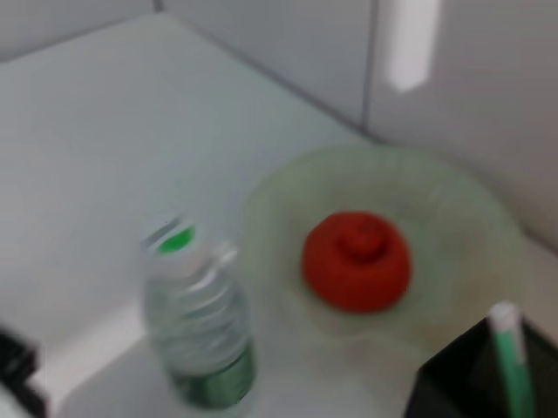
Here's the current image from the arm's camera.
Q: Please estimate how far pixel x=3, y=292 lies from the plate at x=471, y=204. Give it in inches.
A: 15.5 inches
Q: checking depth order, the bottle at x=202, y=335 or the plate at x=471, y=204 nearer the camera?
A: the bottle
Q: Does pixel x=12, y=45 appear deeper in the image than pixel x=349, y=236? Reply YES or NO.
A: YES
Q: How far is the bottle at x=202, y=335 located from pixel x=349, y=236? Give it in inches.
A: 6.2 inches
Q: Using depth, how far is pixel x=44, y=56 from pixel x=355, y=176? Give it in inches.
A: 18.2 inches
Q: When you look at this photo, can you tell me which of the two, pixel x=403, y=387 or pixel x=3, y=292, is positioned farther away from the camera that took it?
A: pixel x=3, y=292
